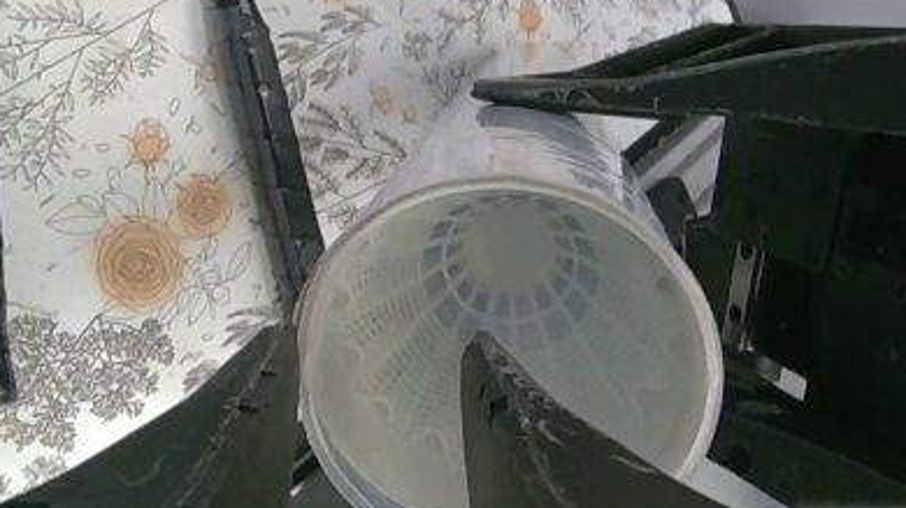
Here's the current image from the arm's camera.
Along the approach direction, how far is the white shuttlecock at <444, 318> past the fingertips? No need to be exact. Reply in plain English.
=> Approx. 19 mm.
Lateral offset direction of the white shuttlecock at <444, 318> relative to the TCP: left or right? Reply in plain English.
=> I'd say right.
